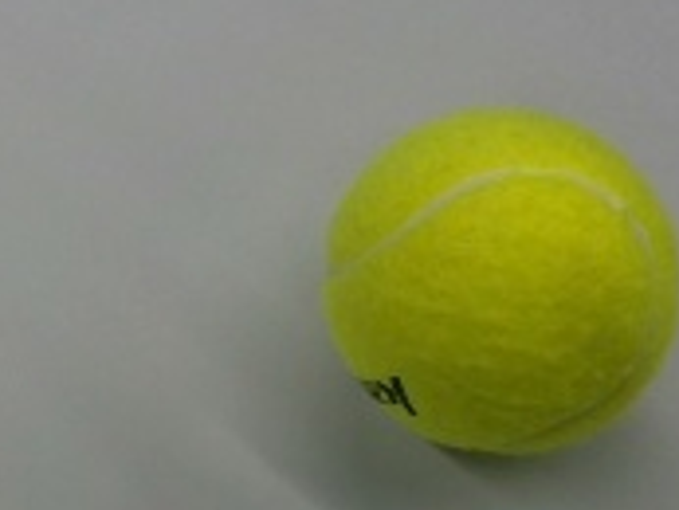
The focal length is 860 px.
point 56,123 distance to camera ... 22.2 cm
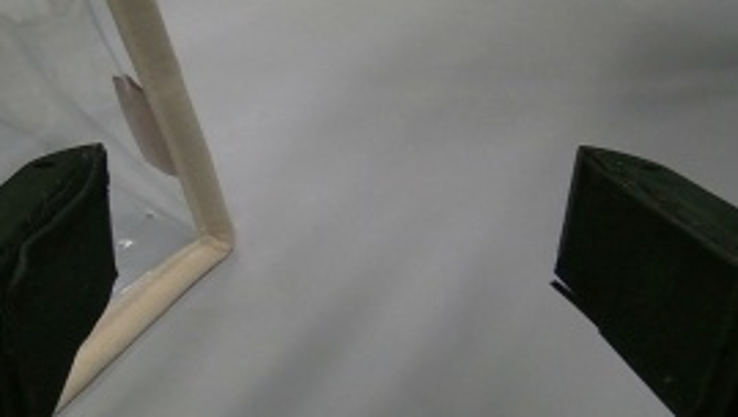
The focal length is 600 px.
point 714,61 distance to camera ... 29.2 cm
